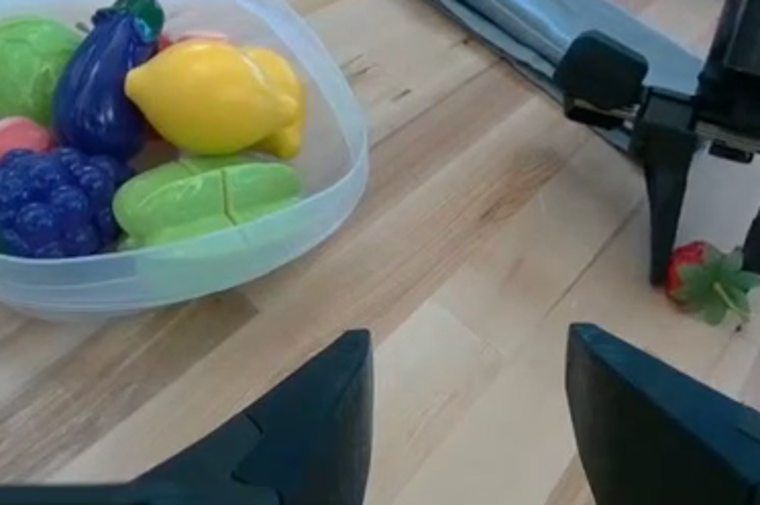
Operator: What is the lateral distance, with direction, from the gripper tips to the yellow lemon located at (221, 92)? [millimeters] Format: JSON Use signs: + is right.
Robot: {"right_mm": -80}
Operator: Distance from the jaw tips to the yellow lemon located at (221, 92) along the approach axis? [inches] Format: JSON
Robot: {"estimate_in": 6.1}
